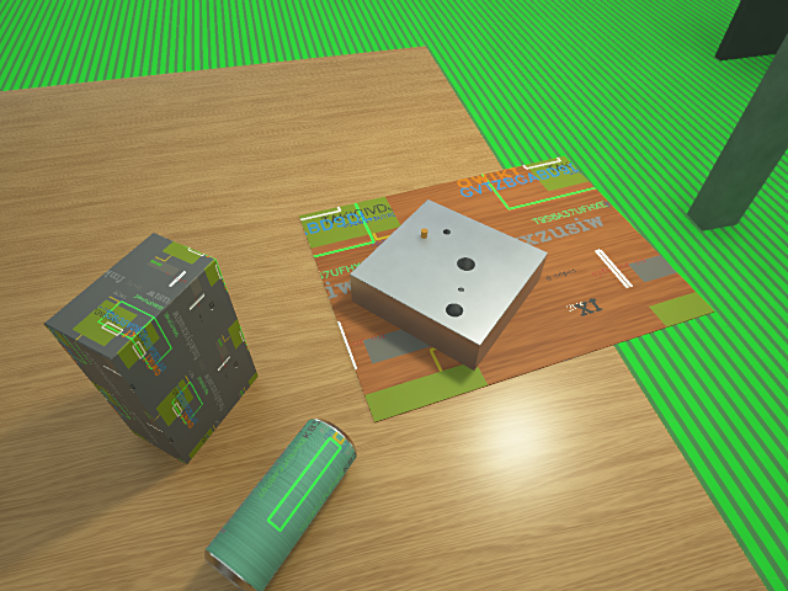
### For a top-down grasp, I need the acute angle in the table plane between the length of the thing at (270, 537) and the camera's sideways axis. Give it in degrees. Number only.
58

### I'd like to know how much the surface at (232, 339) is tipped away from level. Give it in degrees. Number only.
90

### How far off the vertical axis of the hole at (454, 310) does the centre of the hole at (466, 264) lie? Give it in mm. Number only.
67

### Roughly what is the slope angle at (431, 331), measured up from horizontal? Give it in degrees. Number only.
90

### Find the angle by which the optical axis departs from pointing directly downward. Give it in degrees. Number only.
41

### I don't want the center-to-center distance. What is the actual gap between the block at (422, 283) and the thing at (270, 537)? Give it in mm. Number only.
144

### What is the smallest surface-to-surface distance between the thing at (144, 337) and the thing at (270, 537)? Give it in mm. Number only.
78

